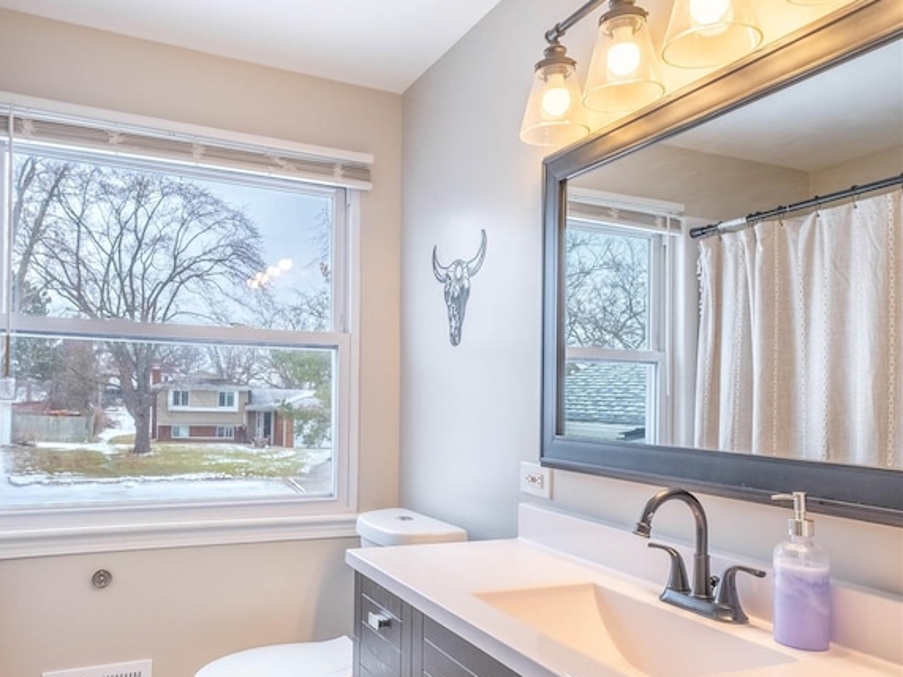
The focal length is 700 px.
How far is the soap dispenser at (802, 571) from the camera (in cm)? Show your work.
Endpoints: (802, 492), (802, 651)
Physical span ~ 23.3 cm
Apparent span = 651 - 492 = 159 px
Depth = focal length * physical span / apparent span = 700 * 23.3 / 159 = 102.6 cm
